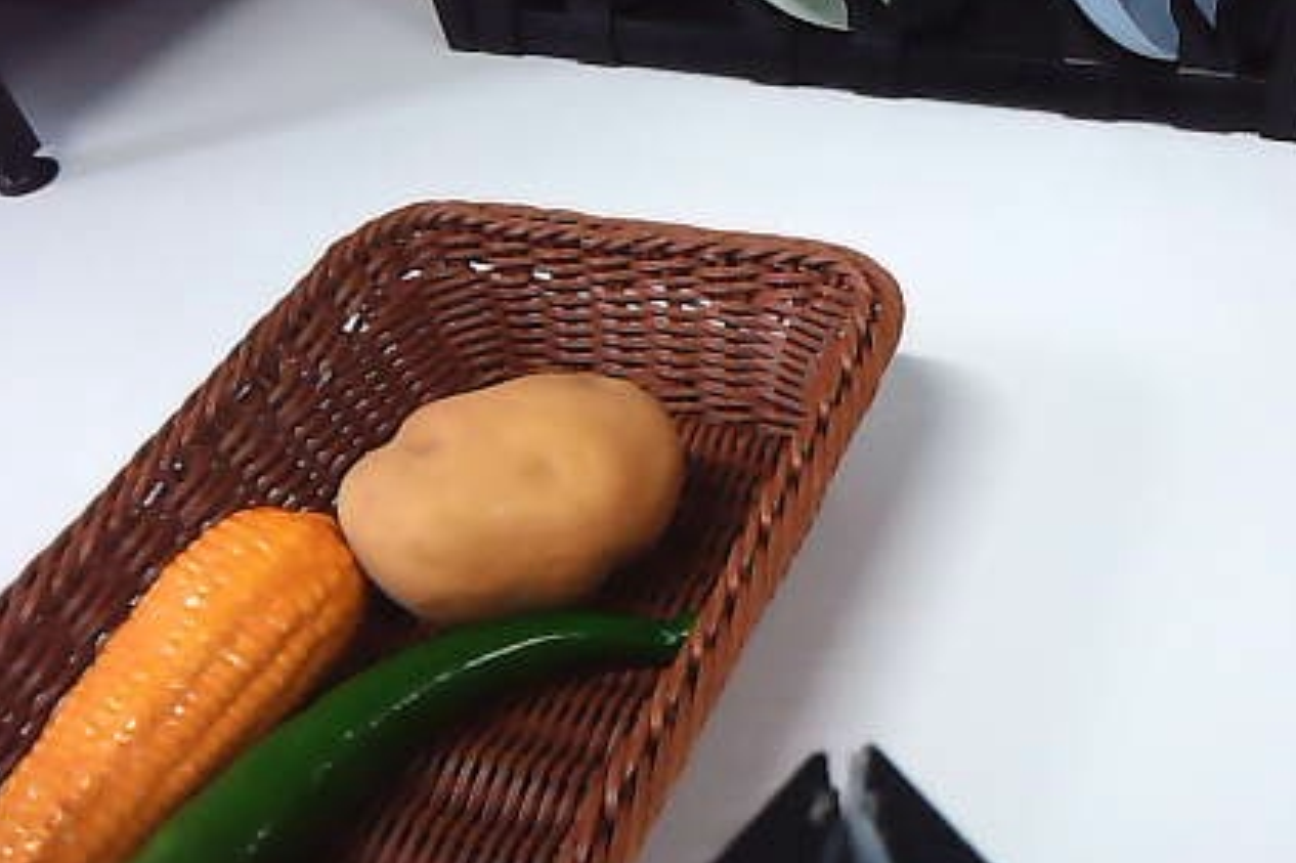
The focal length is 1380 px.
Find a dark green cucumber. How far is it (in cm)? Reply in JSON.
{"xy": [333, 769], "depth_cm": 33.5}
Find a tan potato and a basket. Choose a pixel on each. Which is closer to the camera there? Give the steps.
Tan potato: pixel (514, 492), depth: about 35.5 cm
Basket: pixel (591, 803), depth: about 29.2 cm
Comparison: 29.2 < 35.5
Answer: basket
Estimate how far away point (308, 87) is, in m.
0.674
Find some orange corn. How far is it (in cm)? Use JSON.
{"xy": [158, 723], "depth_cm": 33.4}
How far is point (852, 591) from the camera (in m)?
0.415
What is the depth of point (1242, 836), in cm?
34.4
